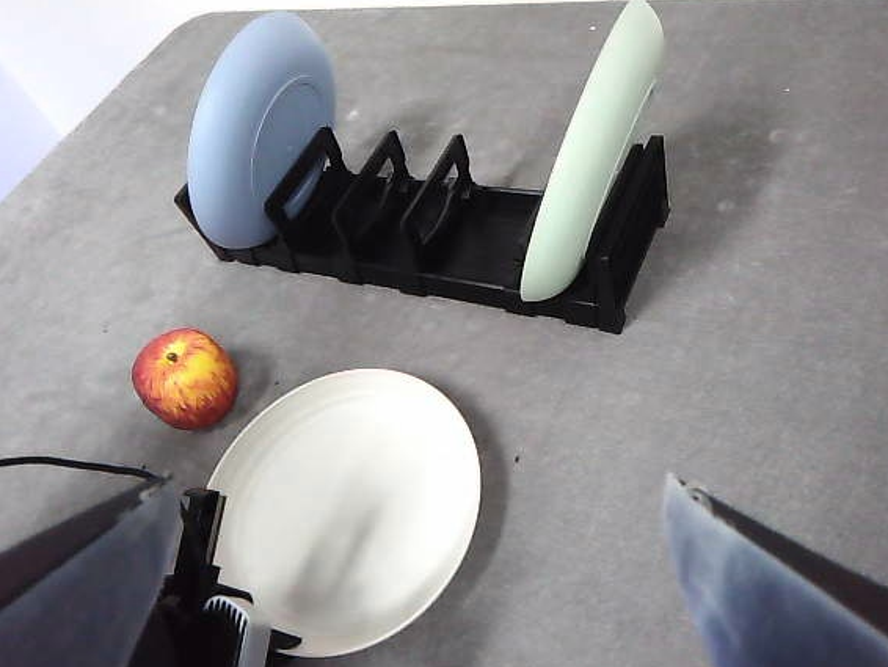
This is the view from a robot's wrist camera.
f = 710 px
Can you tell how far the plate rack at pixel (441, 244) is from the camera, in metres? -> 0.595 metres
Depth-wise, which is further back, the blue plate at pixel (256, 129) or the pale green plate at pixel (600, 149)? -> the blue plate
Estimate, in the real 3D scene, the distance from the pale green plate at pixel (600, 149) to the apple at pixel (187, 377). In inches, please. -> 13.0 inches
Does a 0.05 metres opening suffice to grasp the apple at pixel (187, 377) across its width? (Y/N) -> N
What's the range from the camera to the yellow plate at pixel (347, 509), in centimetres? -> 48.2 centimetres
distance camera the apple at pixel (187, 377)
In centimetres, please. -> 52.2 centimetres
